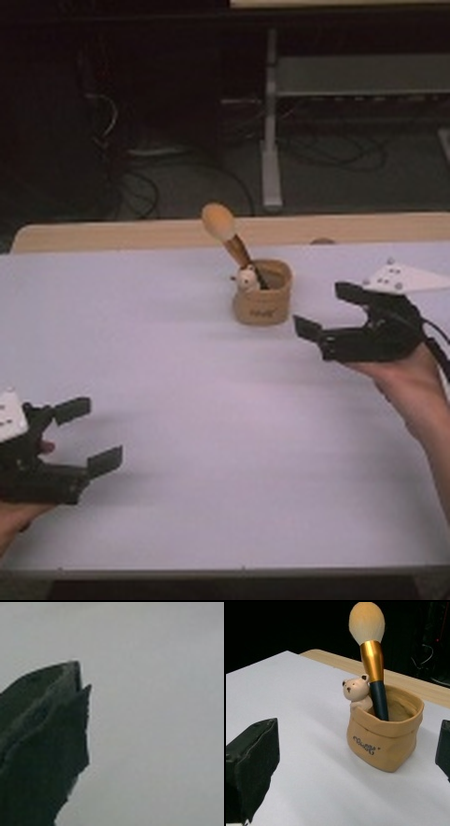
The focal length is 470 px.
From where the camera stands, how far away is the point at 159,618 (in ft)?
1.018

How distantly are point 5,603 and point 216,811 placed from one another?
198mm

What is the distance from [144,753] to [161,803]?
0.096ft

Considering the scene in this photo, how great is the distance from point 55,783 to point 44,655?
8.09 inches

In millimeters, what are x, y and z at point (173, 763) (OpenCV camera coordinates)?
(28, 23, 220)

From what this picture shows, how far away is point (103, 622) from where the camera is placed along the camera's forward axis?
1.001 feet

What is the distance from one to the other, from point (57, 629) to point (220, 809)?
156mm

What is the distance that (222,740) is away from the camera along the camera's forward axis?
0.229 metres

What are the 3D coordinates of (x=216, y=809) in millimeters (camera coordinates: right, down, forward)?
(44, 41, 201)

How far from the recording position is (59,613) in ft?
1.026

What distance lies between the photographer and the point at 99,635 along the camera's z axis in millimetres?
296

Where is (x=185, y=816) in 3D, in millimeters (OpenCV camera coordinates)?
(31, 42, 199)

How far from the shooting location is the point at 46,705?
0.078 m

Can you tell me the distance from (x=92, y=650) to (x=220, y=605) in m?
0.104

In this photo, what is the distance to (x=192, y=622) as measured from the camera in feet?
1.004

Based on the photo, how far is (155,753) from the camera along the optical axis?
0.225 m

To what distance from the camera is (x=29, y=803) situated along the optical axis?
7.6 centimetres
